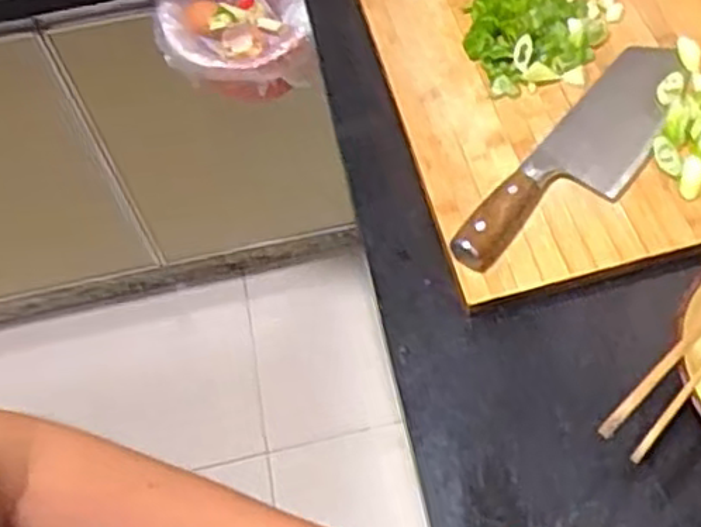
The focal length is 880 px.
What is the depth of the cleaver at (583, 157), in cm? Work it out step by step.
Edges: (678, 52), (475, 272)
True span ≈ 25.2 cm
Apparent span = √((678 − 475)² + (272 − 52)²) = 299 px
Distance from the camera = focal length × true span / apparent span = 880 × 25.2 / 299 = 74.2 cm
